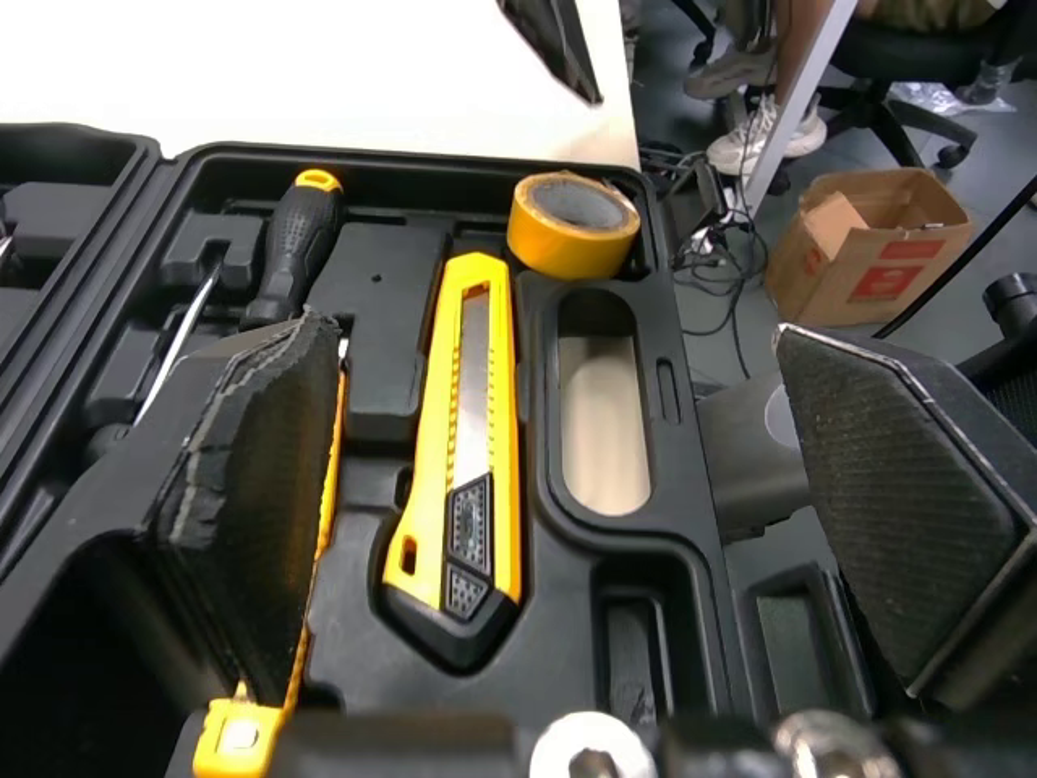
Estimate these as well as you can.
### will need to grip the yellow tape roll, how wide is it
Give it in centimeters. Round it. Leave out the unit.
4

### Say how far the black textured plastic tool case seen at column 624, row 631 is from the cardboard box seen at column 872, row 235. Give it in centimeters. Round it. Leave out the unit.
101

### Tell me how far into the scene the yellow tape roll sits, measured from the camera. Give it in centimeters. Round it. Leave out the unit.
22

